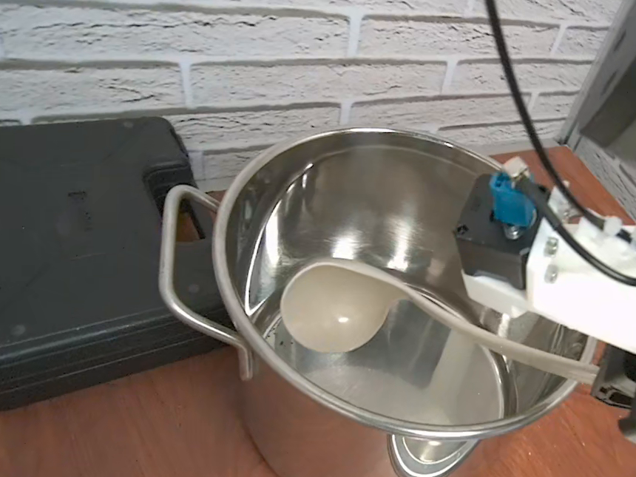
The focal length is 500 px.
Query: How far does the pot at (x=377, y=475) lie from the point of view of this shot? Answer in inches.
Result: 12
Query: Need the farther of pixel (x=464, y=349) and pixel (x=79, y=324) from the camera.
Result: pixel (x=464, y=349)
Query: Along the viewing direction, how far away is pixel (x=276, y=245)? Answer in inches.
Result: 16
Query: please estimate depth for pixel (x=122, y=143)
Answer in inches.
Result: 21
